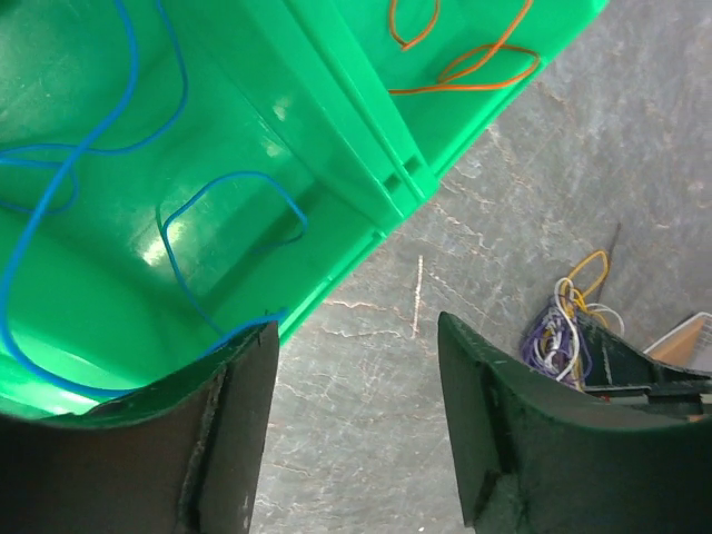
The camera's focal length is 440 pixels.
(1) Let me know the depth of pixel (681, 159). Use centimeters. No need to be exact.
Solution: About 45 centimeters.
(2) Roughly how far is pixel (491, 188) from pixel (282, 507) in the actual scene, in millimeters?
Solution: About 283 millimeters.
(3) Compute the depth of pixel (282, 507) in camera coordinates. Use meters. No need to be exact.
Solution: About 0.33 meters.
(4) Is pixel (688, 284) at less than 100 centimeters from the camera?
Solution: Yes.
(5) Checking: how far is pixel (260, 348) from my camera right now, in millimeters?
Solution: About 121 millimeters.
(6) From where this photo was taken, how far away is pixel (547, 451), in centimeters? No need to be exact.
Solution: About 6 centimeters.
